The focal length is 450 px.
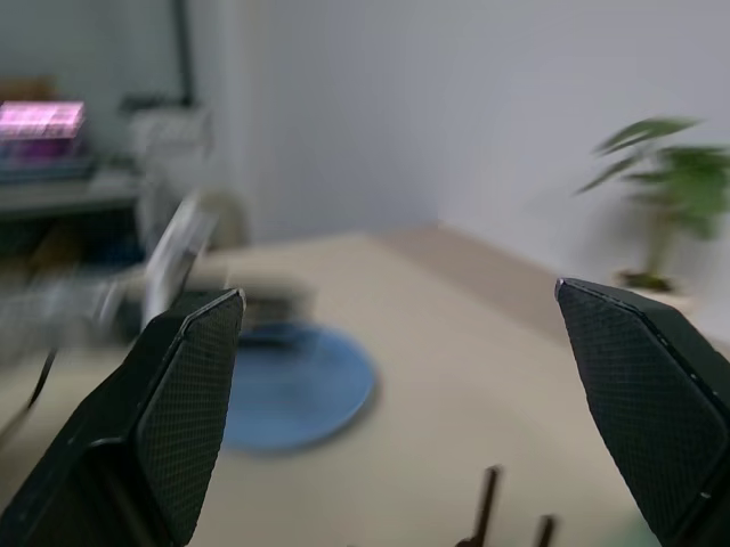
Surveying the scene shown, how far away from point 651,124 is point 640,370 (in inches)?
21.46

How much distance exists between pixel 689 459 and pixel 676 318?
0.86 inches

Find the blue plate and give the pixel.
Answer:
[299,389]

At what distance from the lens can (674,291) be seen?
1.781 feet

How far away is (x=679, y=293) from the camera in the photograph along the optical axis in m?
0.540

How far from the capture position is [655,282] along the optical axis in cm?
55.8

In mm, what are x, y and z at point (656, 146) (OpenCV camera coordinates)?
(374, -161, 559)

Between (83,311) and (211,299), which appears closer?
(211,299)

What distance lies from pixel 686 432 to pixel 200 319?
7.6 centimetres

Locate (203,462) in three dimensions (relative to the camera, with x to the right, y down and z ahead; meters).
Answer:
(-0.027, 0.032, 0.077)

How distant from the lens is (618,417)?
7.9 centimetres

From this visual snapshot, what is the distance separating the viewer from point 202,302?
84mm

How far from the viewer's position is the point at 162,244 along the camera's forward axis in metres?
0.315

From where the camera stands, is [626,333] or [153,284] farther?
[153,284]

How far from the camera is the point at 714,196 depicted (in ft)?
1.542

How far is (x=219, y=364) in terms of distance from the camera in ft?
0.279

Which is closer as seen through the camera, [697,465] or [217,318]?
[697,465]
